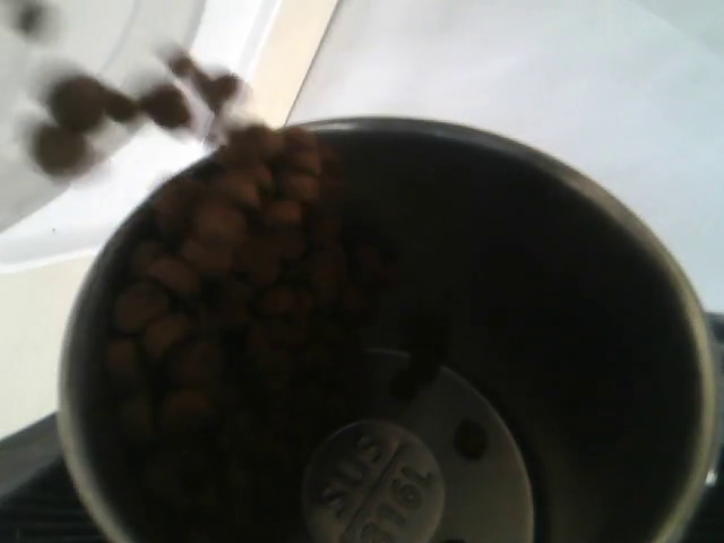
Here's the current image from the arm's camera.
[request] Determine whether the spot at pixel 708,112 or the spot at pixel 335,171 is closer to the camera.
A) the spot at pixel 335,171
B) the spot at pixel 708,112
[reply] A
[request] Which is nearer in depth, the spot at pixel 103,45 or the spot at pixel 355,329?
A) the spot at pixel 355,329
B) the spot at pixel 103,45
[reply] A
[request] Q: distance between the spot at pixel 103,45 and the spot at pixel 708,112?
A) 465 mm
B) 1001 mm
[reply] A
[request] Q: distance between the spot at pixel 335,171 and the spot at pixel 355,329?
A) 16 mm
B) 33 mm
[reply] B
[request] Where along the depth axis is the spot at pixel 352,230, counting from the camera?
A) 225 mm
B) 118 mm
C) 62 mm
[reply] B
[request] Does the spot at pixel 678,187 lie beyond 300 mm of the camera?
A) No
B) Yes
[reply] B
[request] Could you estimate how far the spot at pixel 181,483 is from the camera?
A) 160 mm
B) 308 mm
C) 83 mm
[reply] C
